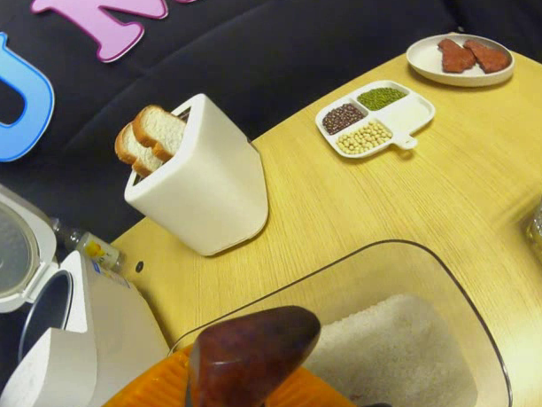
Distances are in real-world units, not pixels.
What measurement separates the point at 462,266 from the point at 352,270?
11.6cm

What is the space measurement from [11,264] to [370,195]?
1.708ft

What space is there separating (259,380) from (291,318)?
0.070ft

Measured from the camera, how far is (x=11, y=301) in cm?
29.5

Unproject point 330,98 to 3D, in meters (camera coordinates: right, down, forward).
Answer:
(0.119, -0.222, 0.497)

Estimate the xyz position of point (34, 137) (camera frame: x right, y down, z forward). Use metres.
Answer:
(-0.523, -0.185, 0.465)

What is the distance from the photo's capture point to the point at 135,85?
49.7cm

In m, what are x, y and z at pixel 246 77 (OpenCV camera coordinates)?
(-0.042, -0.306, 0.555)

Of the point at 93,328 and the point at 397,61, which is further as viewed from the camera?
the point at 397,61

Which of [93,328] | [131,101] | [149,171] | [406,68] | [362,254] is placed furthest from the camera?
[131,101]

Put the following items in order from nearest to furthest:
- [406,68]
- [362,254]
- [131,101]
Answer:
[362,254], [406,68], [131,101]

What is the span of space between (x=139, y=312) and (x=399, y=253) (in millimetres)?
314

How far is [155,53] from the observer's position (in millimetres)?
468

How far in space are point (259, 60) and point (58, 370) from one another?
0.65 m

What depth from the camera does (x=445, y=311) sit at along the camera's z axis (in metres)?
0.20

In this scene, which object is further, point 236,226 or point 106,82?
point 106,82

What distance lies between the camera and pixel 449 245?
232 mm

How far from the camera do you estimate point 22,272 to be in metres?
0.30

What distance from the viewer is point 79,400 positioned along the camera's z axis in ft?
0.43

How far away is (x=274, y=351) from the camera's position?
6.2cm

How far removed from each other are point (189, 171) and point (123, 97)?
14.92 inches

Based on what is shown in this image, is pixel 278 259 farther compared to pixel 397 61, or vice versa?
pixel 397 61

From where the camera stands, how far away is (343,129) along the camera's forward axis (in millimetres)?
407
